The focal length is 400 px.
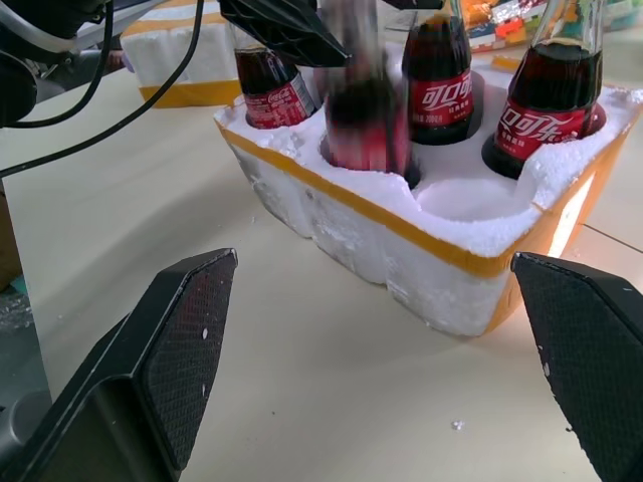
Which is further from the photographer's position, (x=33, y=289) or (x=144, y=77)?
(x=144, y=77)

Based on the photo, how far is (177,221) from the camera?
0.39m

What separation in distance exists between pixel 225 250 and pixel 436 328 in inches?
7.99

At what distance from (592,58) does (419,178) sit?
11.2 centimetres

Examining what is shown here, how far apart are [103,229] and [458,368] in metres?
0.36

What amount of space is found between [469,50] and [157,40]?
0.41 m

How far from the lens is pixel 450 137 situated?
0.29 metres

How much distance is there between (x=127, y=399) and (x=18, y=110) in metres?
0.30

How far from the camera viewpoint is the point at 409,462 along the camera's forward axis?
0.690ft

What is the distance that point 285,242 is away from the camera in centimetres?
34.0

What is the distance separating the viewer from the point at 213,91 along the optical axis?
0.54 m

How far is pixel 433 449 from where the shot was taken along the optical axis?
0.21 metres

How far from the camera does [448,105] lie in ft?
0.90

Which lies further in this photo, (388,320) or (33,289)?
(33,289)

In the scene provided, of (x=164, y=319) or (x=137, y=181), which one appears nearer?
(x=164, y=319)

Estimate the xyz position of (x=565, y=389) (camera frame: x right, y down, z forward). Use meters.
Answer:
(0.050, 0.030, 0.079)

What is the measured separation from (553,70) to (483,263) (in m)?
0.12

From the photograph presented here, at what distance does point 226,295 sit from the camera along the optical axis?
0.09 metres

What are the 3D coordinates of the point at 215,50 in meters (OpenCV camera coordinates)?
(-0.129, -0.240, 0.495)

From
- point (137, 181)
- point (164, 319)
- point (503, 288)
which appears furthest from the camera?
point (137, 181)

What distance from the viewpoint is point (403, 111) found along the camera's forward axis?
9.61 inches

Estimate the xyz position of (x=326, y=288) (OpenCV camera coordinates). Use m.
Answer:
(0.006, 0.036, 0.299)

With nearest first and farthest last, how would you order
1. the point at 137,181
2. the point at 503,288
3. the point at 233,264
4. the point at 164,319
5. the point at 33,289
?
1. the point at 164,319
2. the point at 233,264
3. the point at 503,288
4. the point at 33,289
5. the point at 137,181
